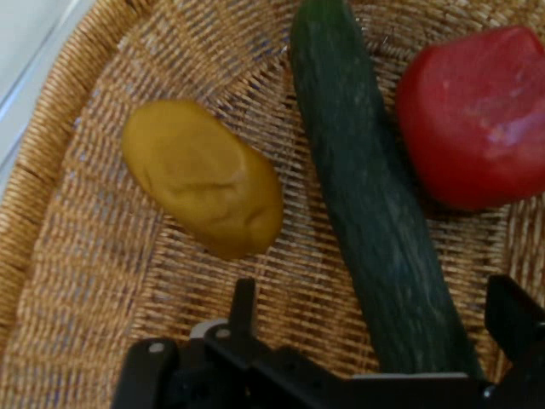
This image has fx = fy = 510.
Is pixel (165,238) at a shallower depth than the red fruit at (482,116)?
No.

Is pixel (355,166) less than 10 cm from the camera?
No.

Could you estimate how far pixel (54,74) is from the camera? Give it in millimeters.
234 mm.

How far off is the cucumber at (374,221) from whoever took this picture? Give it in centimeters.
21.9 cm.

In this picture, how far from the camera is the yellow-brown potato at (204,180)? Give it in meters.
0.226 m.

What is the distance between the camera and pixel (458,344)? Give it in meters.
0.203 m.

